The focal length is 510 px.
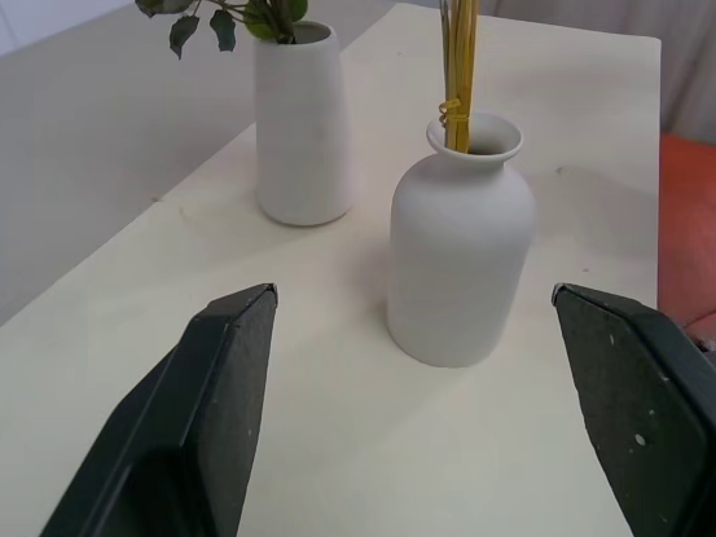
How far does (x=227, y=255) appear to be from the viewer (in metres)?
0.375

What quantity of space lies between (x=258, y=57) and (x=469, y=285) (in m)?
0.196

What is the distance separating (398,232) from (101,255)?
23.7cm

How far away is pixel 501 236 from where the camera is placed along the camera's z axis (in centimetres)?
24.3

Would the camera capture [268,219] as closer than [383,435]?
No

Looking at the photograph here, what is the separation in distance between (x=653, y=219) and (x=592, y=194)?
0.051m

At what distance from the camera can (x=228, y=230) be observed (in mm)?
395

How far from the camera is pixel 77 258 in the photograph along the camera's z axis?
37.1 centimetres

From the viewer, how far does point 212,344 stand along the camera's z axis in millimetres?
72

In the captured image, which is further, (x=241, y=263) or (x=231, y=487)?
(x=241, y=263)

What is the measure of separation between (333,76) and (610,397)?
0.304 meters

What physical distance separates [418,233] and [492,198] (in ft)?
0.126

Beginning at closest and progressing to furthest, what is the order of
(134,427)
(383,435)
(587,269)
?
1. (134,427)
2. (383,435)
3. (587,269)

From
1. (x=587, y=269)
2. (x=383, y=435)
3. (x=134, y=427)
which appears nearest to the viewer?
(x=134, y=427)

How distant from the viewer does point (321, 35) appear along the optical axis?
13.06 inches

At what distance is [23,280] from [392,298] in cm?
25.8

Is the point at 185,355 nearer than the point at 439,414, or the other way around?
the point at 185,355

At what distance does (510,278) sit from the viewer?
10.41 inches

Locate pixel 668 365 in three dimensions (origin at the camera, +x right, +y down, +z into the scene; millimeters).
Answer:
(42, 13, 67)

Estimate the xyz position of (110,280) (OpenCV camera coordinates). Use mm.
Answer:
(-171, 8, 354)

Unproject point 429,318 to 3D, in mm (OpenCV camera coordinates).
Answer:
(39, 28, 278)

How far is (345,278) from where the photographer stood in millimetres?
356

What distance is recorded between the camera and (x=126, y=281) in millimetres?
354
